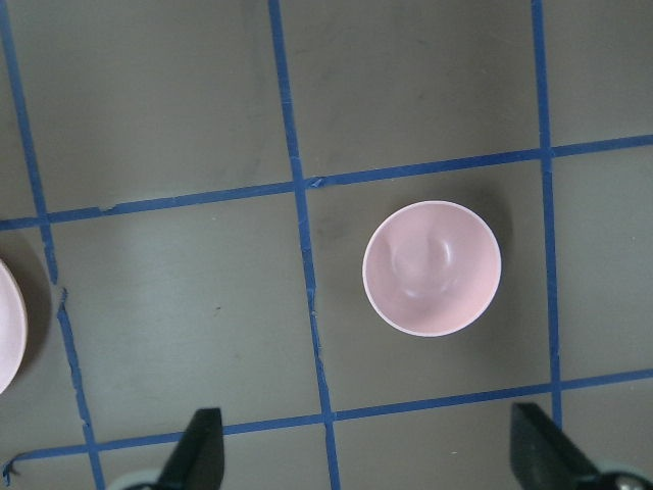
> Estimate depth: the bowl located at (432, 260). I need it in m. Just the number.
0.458
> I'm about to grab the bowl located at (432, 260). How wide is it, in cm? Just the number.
11.9
